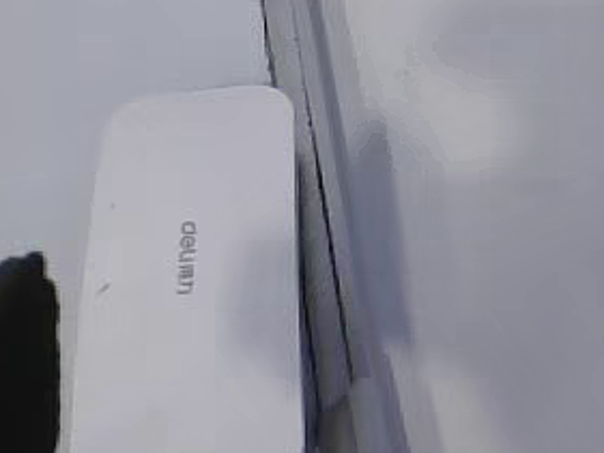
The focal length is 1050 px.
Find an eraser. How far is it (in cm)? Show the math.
Pixel: (196, 299)
Endpoints: (78, 310), (301, 299)
Size in pixels = √((301 - 78)² + (310 - 299)²) = 223 px
Physical size ≈ 6.2 cm
Distance = focal length × physical size / size in pixels = 1050 × 6.2 / 223 = 29.2 cm
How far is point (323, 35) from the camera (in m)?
0.386
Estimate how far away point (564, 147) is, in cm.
35.1
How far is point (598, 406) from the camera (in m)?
0.300
